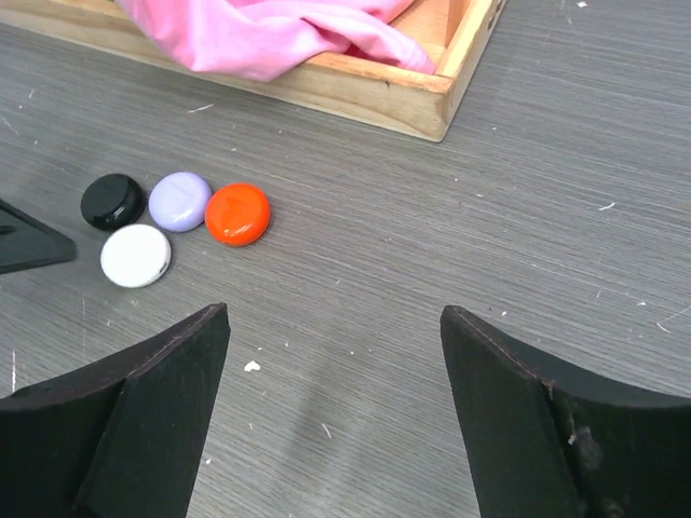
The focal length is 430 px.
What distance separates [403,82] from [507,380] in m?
0.254

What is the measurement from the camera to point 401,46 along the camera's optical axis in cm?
31.4

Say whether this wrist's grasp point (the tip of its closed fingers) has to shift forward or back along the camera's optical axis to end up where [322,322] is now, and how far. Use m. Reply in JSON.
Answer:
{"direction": "forward", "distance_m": 0.140}

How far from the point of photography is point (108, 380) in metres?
0.081

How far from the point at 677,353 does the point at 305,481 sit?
0.238 metres

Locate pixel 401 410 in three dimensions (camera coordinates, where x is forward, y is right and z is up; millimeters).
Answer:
(261, 38, -90)

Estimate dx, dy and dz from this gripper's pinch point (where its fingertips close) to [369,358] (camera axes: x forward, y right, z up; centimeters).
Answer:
(12.6, 2.2, -4.4)

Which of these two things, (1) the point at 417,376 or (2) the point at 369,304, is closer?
(1) the point at 417,376

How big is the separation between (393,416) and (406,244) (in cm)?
11.7

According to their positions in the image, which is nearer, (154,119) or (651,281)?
(651,281)

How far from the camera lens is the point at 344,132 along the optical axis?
0.350m

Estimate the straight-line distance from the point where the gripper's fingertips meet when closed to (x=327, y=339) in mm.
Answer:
138

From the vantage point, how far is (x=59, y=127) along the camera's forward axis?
392 millimetres

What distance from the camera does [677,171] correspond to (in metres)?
0.301

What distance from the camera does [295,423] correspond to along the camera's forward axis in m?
0.265

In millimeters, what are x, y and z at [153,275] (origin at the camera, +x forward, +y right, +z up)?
(305, -134, -9)

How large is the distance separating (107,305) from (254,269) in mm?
113

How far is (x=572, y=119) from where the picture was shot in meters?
0.329

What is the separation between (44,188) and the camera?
0.365 meters

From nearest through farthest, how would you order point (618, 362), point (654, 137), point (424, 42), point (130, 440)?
1. point (130, 440)
2. point (618, 362)
3. point (654, 137)
4. point (424, 42)

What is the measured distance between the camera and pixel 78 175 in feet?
1.202

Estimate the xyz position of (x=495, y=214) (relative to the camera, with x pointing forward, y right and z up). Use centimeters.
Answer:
(30.5, 11.2, 3.6)

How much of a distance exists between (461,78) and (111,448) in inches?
12.51

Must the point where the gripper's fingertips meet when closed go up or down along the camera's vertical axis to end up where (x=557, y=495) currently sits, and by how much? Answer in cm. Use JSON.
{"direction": "down", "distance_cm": 2.3}

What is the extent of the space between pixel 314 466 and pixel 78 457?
0.692 feet

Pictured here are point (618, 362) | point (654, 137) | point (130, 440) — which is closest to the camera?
point (130, 440)

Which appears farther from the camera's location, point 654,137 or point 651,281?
point 654,137
